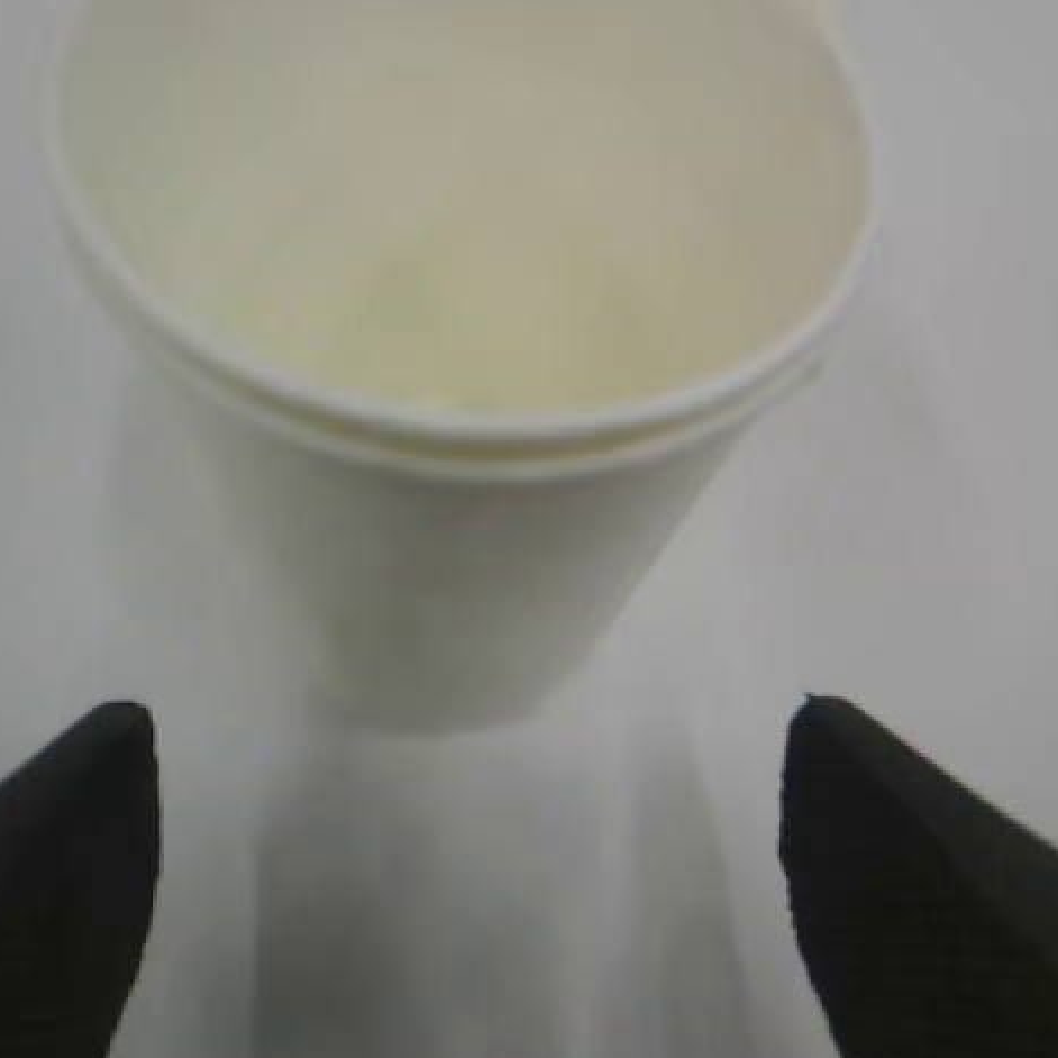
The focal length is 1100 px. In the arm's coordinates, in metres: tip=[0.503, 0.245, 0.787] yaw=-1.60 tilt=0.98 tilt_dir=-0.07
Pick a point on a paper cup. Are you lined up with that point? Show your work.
Paper cup: at (463, 371)
Spot straight below the gripper: (453, 868)
Offset right in the image ≈ 0.000 m
Offset up in the image ≈ 0.070 m
Image right, in the arm's axes = (cos(yaw), sin(yaw)) = (cos(-1.60), sin(-1.60)) = (-0.029, -1.000)
Image up, in the arm's axes = (-sin(yaw), cos(yaw)) = (1.000, -0.029)
Move = offset right · image right + offset up · image up = 0.000 · (-0.029, -1.000) + 0.070 · (1.000, -0.029) = (0.070, -0.002) m
Target = tip + move = (0.503, 0.245) + (0.070, -0.002) = (0.573, 0.243) m
Length of the move = √(0.070² + (-0.002)²) = 0.070 m
Lined up (within 0.02 m)? 0.070 ≥ 0.02, so no
